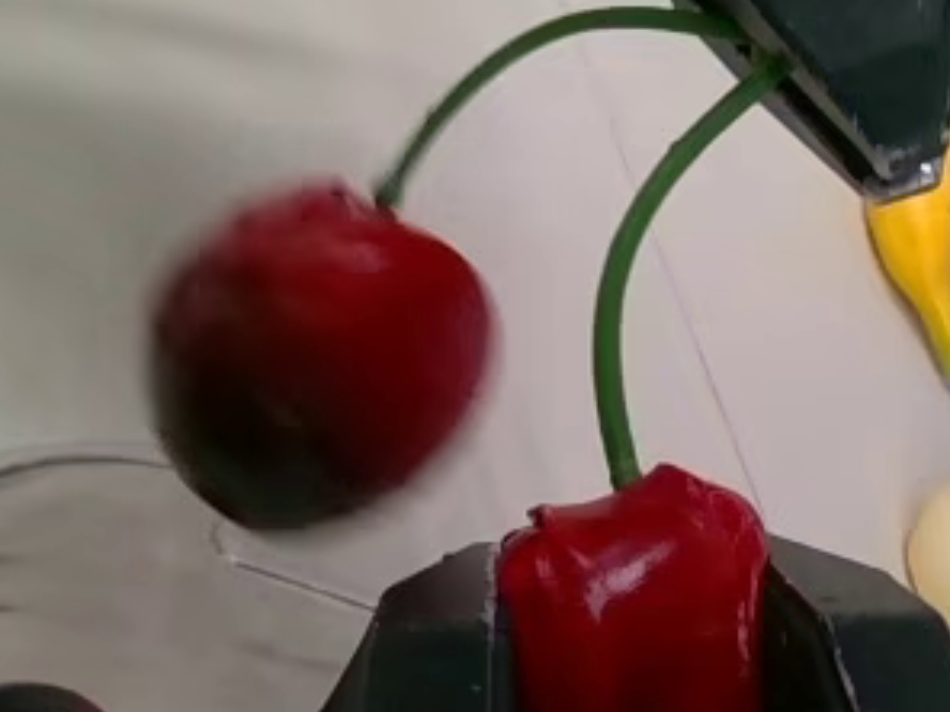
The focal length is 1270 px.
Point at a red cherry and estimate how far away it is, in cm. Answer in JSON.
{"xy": [325, 331], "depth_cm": 9.1}
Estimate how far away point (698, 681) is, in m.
0.082
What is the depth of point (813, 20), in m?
0.089
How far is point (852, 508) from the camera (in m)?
0.387
